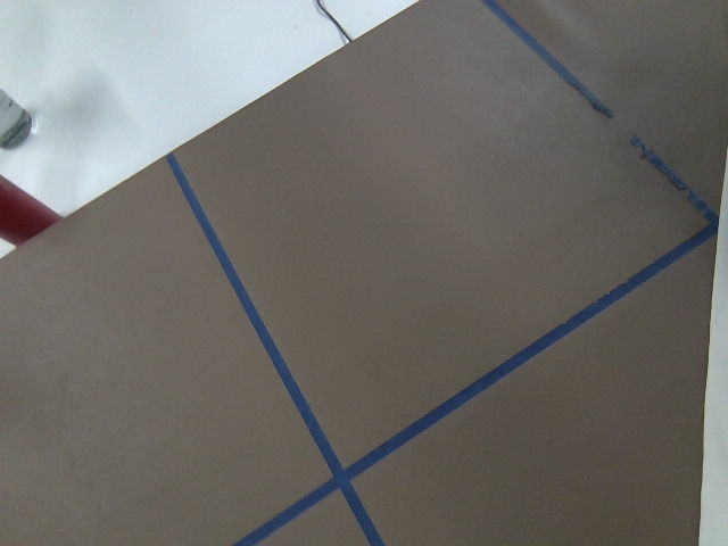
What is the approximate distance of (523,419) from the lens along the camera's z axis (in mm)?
443

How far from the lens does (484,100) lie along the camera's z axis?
560 millimetres

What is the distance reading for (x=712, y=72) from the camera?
0.53 metres

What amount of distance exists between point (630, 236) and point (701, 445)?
0.605 ft

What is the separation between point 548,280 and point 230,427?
0.32 m

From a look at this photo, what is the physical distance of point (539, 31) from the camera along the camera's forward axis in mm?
579

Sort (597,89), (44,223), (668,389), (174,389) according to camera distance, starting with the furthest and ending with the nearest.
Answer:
(44,223) → (597,89) → (174,389) → (668,389)

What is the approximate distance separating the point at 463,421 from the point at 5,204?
563 mm

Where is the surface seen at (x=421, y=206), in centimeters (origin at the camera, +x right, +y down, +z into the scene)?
(5.7, -7.0, 52.9)

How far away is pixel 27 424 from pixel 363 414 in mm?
333

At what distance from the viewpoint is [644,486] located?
0.41 meters

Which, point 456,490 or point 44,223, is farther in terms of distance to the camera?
point 44,223

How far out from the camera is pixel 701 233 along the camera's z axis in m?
0.47

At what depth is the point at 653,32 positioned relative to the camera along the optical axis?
55.4 cm

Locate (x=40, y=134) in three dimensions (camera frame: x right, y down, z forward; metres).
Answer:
(-0.485, -0.212, 0.789)

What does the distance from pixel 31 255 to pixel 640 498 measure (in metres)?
0.64

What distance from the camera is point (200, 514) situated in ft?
1.50

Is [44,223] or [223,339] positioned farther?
[44,223]

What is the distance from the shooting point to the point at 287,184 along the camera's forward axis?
565 millimetres

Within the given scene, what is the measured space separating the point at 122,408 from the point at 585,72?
575 millimetres

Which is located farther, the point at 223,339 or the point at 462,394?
the point at 223,339

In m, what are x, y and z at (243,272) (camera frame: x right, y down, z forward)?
(-0.122, -0.004, 0.537)

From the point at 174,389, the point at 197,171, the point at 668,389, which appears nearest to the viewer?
the point at 668,389
